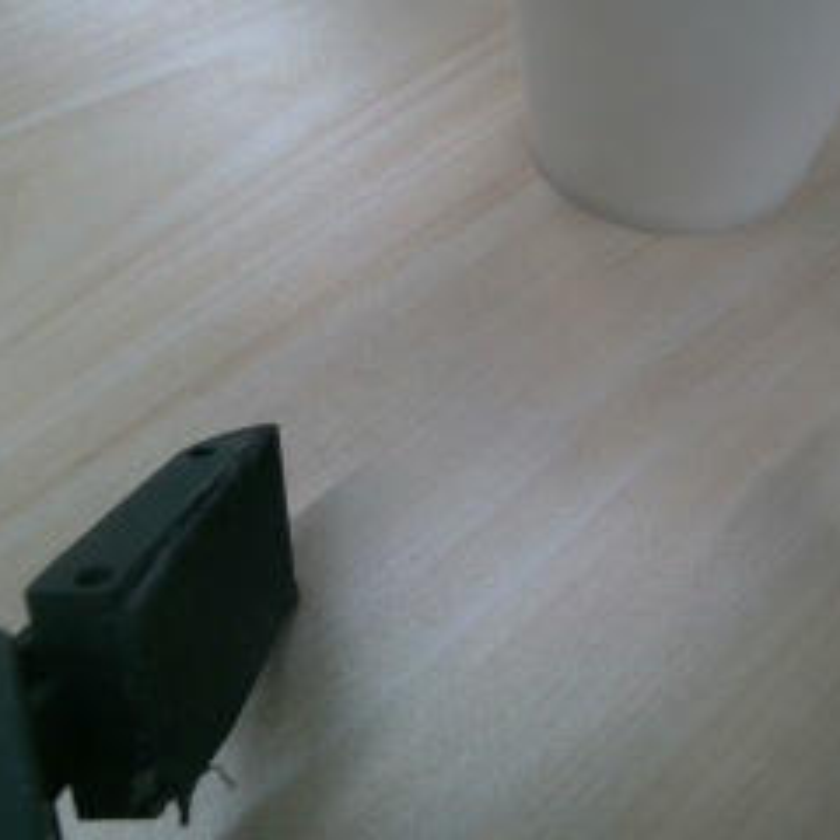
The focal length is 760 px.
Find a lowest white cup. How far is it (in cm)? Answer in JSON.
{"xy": [691, 92], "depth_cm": 11.1}
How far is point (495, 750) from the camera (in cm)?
9.3
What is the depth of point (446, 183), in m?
0.143
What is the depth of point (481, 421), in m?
0.118
